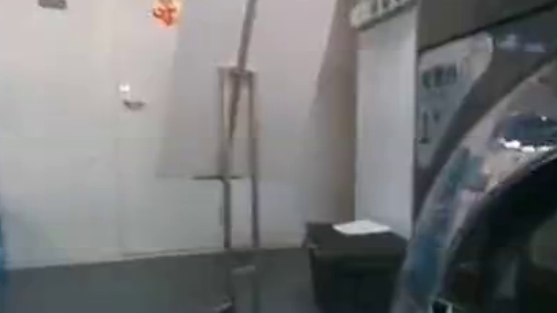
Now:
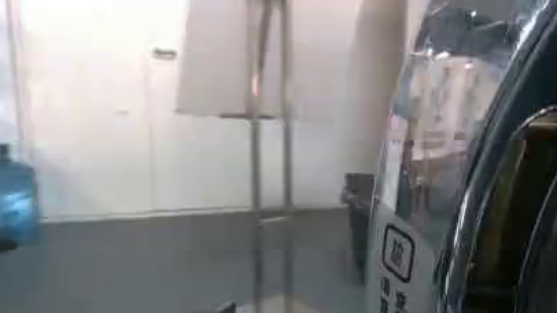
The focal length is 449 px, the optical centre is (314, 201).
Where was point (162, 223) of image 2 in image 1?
[129, 266]
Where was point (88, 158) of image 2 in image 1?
[56, 205]
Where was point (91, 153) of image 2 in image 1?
[59, 199]
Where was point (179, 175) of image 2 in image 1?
[145, 219]
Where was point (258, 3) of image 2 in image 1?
[230, 85]
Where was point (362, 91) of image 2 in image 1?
[320, 139]
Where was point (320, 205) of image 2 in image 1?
[283, 245]
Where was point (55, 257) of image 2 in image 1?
[25, 305]
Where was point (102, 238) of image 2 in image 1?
[70, 283]
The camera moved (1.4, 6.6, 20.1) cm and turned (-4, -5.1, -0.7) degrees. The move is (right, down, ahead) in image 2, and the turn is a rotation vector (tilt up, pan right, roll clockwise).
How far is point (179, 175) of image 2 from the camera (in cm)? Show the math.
Match in image 1: (145, 219)
Lens distortion: small
Corrected for the turn = (145, 219) rotated by (4, 5.1, 0.7) degrees = (189, 186)
Parallax in y = 186 - 175 = 11 px
Pixels from centre = 186 - 201 = -15 px
Depth = (focal length * move down - pixels from centre * move ahead) / parallax = (449 * 6.6 - (-15) * 20.1) / 11 = (2963.4 - (-301.5)) / 11 = 3264.9 / 11 = 296.8 cm
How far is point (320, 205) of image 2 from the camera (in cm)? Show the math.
Match in image 1: (283, 245)
Lens distortion: small
Corrected for the turn = (283, 245) rotated by (4, 5.1, 0.7) degrees = (323, 213)
Parallax in y = 213 - 205 = 8 px, too small to triangulate
Depth by eye: about 319.9 cm
